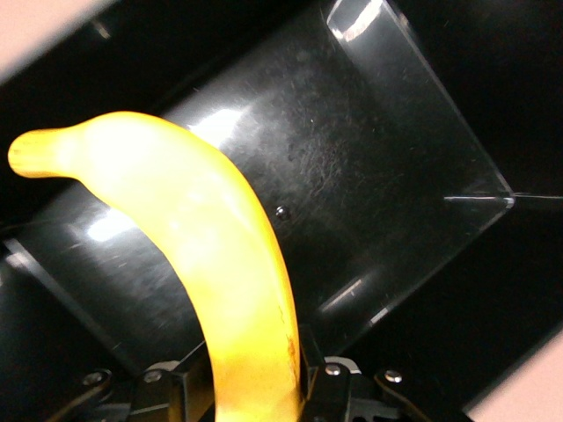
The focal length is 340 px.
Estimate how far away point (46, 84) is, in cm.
13.7
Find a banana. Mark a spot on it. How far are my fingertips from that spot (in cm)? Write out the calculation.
Where the fingertips would meet: at (262, 343), depth ~ 16.4 cm
Banana: at (211, 255), depth ~ 10.2 cm
Forward = object depth - fingertip depth = 10.2 - 16.4 = -6.2 cm
Right of the fingertips ~ -1.1 cm
Down from the fingertips ~ -5.0 cm
Total distance = sqrt(forward**2 + right**2 + down**2) = sqrt((-6.2)**2 + (-1.1)**2 + (-5.0)**2) = 8.0 cm
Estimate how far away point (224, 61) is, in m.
0.225
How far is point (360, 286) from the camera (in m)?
0.256
